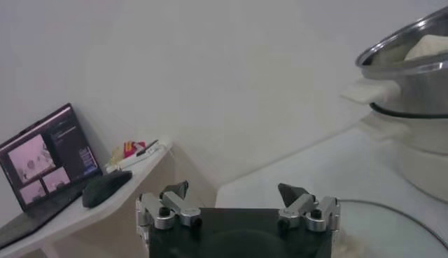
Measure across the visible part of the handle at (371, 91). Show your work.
True size ≈ 7.7 cm
Endpoints: (344, 91), (400, 91)
Size in pixels = 400 - 344 = 56 px
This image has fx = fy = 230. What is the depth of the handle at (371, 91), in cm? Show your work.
Distance from the camera = focal length · true size / size in pixels = 230 · 7.7 / 56 = 31.6 cm
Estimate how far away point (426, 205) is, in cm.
33.6
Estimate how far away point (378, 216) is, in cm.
35.8
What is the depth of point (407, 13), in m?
0.55
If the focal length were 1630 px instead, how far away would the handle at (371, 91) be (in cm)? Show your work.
Distance from the camera = focal length · true size / size in pixels = 1630 · 7.7 / 56 = 224.1 cm
